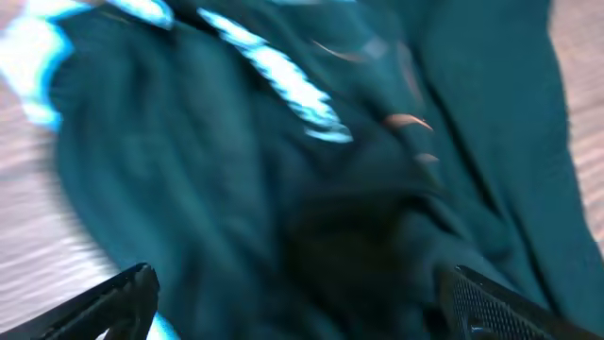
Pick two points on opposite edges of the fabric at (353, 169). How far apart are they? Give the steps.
Actual size ≈ 28.0 cm
Endpoints: (57, 169), (573, 169)
Size in pixels = 573 - 57 = 516 px
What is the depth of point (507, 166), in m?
0.169
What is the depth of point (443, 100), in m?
0.170
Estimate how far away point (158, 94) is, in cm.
15.2
